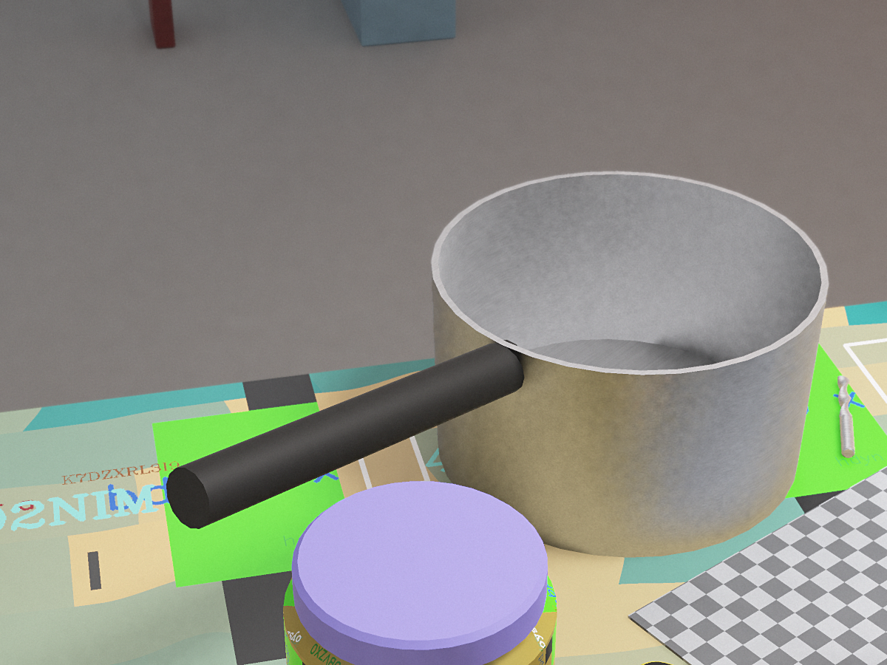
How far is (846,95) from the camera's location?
2948 millimetres

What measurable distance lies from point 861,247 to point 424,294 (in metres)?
0.638

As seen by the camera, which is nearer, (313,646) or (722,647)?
(313,646)

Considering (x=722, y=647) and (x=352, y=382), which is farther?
(x=352, y=382)

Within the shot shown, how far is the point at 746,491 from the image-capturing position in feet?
2.432

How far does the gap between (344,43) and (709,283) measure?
7.736 ft

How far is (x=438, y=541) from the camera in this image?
22.52 inches

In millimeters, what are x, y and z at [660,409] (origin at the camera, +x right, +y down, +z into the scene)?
(86, 31, 698)

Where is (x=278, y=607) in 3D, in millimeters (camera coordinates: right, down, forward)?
(-67, 112, 715)

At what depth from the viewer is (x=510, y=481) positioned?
0.741 metres

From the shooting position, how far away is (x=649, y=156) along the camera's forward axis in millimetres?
2764

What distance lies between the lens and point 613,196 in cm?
83.4

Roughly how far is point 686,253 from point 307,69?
7.421ft

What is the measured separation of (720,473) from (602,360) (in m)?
0.145

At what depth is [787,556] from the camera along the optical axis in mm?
740

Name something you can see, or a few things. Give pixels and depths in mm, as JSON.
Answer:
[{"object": "pot", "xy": [576, 423], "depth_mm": 707}]

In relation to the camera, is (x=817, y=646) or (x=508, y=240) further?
(x=508, y=240)

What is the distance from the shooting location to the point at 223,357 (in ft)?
7.508
